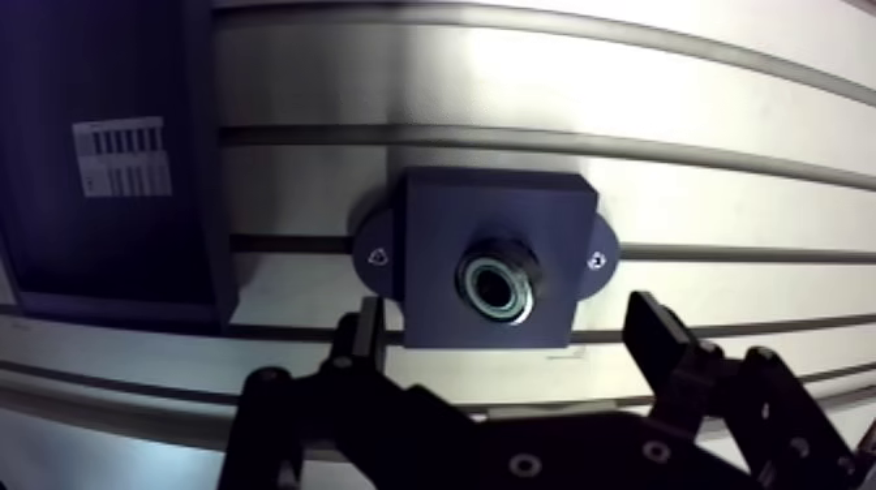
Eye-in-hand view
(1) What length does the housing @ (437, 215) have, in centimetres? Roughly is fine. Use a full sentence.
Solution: The span of the housing @ (437, 215) along its longest direction is 12 centimetres.
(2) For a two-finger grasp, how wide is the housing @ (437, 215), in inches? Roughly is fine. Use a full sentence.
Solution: The true width of the housing @ (437, 215) is 3 inches.
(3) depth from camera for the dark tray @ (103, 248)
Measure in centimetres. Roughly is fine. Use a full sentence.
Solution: Seen from the camera, the dark tray @ (103, 248) lies at a depth of 21 centimetres.
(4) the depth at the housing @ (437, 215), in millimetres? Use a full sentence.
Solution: The housing @ (437, 215) lies at roughly 188 millimetres from the camera.
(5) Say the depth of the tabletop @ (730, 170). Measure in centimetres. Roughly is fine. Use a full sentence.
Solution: The tabletop @ (730, 170) has a depth from the camera of 21 centimetres.
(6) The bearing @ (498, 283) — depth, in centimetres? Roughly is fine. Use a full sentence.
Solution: Seen from the camera, the bearing @ (498, 283) lies at a depth of 19 centimetres.
